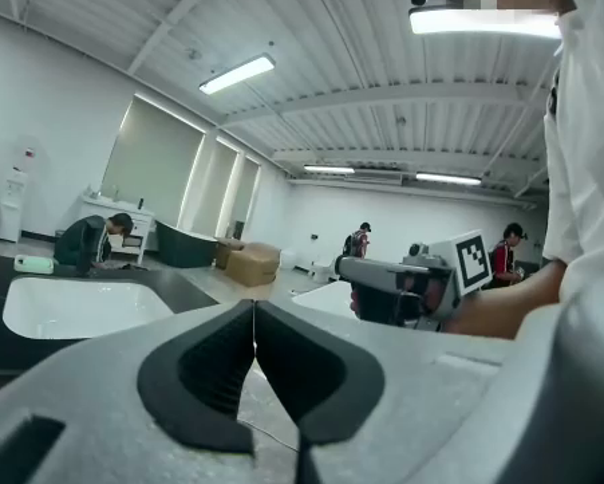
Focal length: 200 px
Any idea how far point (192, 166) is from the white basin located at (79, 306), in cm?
381.4

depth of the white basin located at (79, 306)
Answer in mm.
362

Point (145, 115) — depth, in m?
2.249

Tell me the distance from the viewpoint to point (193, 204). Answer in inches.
142.1

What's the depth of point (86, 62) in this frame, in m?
1.071

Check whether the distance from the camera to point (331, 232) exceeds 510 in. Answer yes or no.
No

